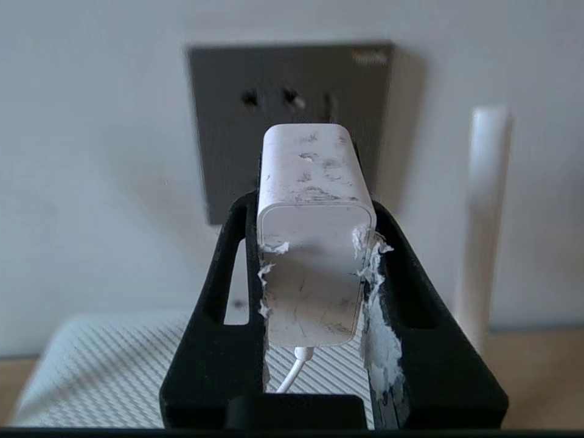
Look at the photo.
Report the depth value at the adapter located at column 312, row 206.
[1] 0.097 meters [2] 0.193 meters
[1]
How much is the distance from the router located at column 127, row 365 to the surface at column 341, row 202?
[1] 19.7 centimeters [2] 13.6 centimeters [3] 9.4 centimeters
[1]
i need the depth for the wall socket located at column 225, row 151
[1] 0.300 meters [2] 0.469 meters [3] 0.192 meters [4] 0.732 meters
[3]
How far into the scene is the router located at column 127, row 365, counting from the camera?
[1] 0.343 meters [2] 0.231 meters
[2]
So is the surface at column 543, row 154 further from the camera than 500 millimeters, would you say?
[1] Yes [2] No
[2]
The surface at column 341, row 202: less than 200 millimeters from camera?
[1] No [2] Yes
[2]
